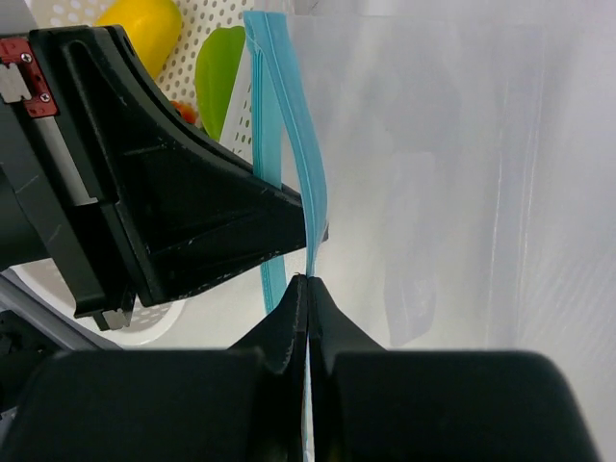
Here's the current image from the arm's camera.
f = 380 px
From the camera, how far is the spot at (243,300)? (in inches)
14.1 inches
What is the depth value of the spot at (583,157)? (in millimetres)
247 millimetres
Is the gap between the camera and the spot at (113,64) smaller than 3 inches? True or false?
false
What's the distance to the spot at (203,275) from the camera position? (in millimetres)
157 millimetres
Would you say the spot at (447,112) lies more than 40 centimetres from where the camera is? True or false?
false
